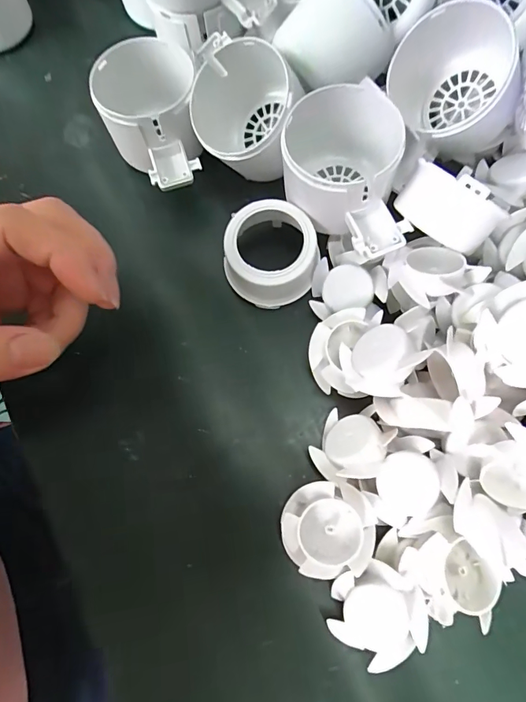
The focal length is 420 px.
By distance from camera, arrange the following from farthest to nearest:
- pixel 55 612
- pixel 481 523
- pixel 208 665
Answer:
pixel 55 612
pixel 208 665
pixel 481 523

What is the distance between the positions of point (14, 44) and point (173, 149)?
16.9 centimetres

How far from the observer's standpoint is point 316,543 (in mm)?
189

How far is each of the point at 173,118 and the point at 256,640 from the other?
0.274 m

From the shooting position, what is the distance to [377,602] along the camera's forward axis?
17.9cm

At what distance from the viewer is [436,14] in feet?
0.679

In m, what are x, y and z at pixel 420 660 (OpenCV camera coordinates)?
(0.071, 0.140, 0.186)

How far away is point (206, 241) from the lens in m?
0.259

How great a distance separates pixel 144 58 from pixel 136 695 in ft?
1.120

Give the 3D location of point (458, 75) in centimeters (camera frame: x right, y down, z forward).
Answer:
(11.2, -15.7, 23.7)

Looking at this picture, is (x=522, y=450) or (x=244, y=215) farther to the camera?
(x=244, y=215)

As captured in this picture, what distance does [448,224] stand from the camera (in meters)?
0.198

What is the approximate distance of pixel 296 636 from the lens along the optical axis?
193 millimetres

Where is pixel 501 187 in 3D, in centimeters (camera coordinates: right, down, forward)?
(13.0, -8.9, 22.5)

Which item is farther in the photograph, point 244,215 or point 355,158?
point 355,158

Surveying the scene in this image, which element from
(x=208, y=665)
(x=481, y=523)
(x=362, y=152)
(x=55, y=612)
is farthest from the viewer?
(x=55, y=612)

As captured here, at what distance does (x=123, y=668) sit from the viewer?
194 millimetres

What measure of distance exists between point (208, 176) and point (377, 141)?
100 millimetres

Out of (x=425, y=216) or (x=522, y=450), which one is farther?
(x=425, y=216)

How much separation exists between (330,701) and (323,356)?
0.155 m

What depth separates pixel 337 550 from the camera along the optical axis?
0.189 metres

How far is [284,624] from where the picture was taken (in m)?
0.195

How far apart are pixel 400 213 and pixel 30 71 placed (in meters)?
0.280
